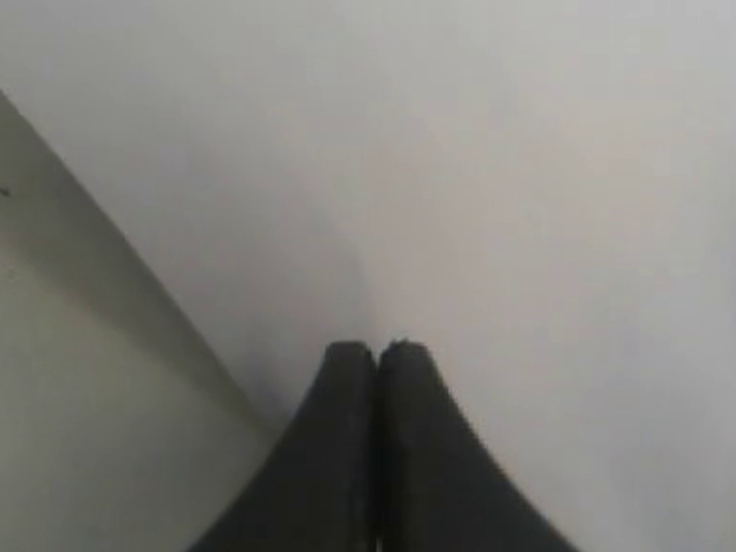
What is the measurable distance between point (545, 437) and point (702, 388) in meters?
0.035

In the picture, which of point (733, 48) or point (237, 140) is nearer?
point (237, 140)

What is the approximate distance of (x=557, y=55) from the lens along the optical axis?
16.2cm

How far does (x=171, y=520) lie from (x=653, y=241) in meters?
0.095

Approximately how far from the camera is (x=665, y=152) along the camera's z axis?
0.561 ft

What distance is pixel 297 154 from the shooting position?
13.4 centimetres

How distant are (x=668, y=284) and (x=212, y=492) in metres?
0.089

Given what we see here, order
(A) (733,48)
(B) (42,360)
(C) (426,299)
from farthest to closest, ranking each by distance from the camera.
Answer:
(A) (733,48)
(C) (426,299)
(B) (42,360)

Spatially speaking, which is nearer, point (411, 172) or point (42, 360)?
point (42, 360)

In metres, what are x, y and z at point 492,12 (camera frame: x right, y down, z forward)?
(0.021, -0.045, 0.156)

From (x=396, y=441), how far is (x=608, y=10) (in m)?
0.109

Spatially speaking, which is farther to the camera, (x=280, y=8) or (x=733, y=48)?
(x=733, y=48)

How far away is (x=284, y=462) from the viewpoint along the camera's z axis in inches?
3.50

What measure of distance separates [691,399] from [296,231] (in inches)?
3.05

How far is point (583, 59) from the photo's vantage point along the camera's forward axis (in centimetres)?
16.5

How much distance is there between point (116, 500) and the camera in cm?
11.6

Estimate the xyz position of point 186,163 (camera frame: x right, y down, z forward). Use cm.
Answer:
(-2.5, -1.5, 12.6)

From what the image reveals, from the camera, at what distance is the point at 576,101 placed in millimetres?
162

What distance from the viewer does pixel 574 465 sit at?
15.0 centimetres

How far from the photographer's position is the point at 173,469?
4.72 inches

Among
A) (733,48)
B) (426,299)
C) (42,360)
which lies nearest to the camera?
(42,360)

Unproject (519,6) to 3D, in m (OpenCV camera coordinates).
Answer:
(0.027, -0.047, 0.159)
